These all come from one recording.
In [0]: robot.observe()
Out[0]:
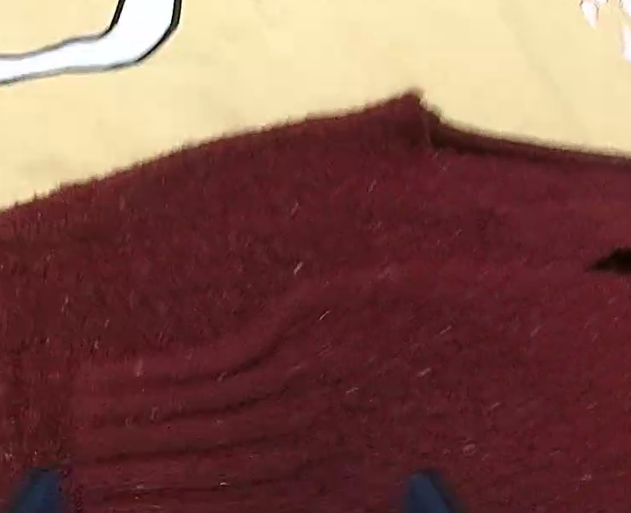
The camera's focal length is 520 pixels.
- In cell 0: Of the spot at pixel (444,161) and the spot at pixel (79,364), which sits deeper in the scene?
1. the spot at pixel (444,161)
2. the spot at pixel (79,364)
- 1
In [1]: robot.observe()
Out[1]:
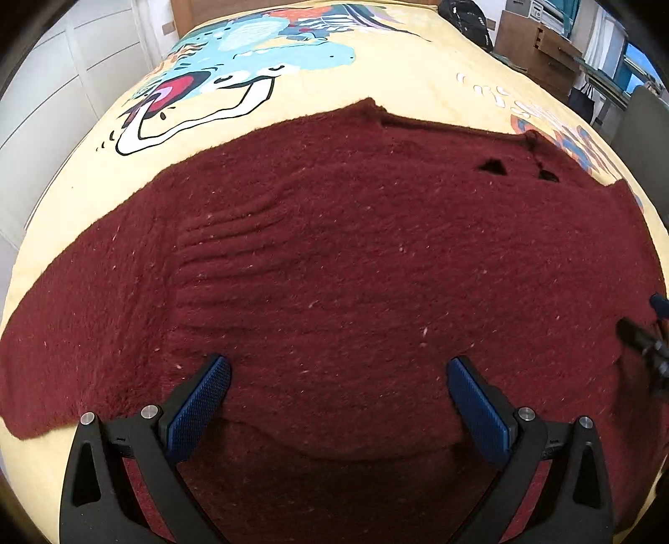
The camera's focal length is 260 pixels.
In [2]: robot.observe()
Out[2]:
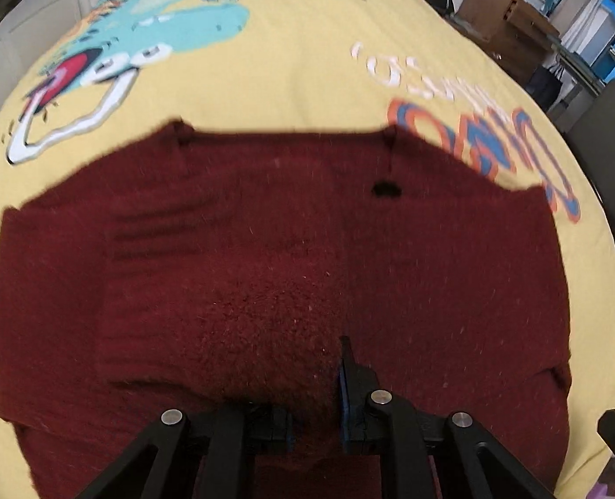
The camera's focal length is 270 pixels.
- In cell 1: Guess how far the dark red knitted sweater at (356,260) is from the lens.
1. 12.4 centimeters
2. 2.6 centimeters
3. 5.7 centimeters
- 1
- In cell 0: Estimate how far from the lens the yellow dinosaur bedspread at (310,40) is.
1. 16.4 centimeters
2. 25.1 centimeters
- 2
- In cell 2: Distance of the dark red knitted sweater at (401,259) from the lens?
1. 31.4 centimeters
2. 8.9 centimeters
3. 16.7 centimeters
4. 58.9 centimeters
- 3
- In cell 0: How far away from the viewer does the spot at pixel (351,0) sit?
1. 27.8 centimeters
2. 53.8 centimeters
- 1
